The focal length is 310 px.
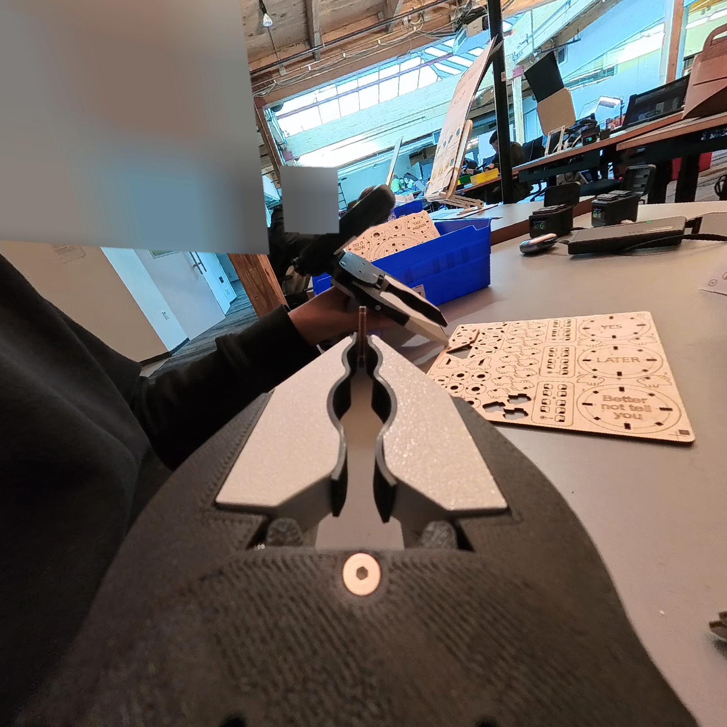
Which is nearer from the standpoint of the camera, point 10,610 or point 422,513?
point 422,513

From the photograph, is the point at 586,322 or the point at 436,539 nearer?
the point at 436,539

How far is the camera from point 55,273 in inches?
125.27

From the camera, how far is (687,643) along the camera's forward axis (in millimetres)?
113

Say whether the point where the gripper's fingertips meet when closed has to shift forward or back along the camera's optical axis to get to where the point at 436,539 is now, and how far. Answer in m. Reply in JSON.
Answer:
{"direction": "back", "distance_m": 0.095}

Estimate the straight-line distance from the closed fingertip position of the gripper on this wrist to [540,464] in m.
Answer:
0.144

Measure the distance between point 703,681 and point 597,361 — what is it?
0.681 feet

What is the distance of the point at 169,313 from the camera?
4010 mm

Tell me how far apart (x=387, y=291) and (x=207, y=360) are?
8.92 inches

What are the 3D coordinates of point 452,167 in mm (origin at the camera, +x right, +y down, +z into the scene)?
(317, -699, 1089)

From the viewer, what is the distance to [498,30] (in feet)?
3.987

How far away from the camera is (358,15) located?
4634 millimetres

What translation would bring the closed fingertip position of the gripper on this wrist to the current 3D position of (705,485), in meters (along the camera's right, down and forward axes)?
(0.175, 0.077, 0.004)

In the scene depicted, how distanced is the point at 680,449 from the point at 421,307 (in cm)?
26.0

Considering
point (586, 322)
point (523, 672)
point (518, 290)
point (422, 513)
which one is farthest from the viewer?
point (518, 290)

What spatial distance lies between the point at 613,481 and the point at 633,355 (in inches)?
5.42

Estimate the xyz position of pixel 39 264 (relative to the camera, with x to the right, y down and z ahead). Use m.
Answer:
(-3.312, -1.012, 3.118)

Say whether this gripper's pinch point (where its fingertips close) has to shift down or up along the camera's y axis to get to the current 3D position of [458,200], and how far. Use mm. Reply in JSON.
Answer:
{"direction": "up", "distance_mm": 643}

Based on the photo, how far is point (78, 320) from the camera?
3.386 m

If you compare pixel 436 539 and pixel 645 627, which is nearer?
pixel 436 539

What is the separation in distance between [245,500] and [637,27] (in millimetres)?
7948

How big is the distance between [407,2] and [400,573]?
725.9 centimetres

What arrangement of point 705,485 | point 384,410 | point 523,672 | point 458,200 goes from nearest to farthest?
point 523,672 → point 384,410 → point 705,485 → point 458,200

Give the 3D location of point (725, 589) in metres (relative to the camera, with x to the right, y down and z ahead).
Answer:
(0.145, 0.090, 0.122)

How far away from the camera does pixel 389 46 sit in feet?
16.290

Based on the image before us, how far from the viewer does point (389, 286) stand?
14.42 inches

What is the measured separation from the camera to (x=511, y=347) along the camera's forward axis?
1.051ft
